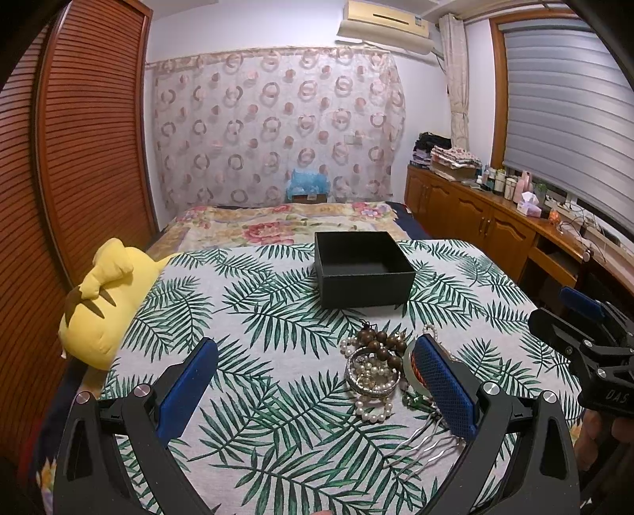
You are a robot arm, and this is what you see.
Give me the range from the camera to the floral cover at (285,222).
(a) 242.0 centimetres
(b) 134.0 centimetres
b
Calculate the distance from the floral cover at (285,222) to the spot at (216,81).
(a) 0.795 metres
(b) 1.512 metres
b
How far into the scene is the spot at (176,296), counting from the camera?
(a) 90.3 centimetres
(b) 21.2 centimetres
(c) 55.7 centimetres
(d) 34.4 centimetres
d
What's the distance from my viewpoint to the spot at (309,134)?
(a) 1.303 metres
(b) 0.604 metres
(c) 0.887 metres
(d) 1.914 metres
d
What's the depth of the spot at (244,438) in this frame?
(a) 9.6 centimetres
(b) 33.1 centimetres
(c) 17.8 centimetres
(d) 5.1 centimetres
c
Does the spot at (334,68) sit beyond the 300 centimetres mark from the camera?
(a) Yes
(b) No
b
